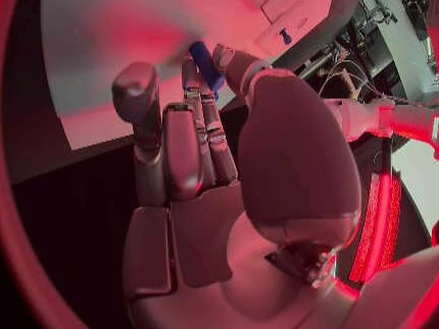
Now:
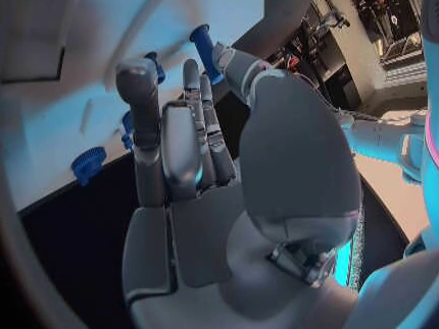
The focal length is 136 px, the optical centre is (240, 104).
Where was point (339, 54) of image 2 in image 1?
[387, 52]
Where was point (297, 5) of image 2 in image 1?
[348, 5]
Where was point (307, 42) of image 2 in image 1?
[355, 36]
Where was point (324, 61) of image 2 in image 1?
[371, 58]
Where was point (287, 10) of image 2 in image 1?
[341, 10]
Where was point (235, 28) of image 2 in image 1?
[312, 20]
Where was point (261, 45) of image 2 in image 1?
[321, 36]
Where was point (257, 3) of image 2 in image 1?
[326, 6]
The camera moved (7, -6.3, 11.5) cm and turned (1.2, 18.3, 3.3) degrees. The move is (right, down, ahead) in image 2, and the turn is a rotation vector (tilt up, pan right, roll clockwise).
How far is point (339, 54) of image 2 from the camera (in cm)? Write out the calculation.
Match in image 1: (387, 52)
Lens distortion: too large to triangulate
Estimated depth ≈ 115.7 cm
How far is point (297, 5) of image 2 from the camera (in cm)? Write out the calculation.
Match in image 1: (348, 5)
Lens distortion: too large to triangulate
Estimated depth ≈ 26.6 cm
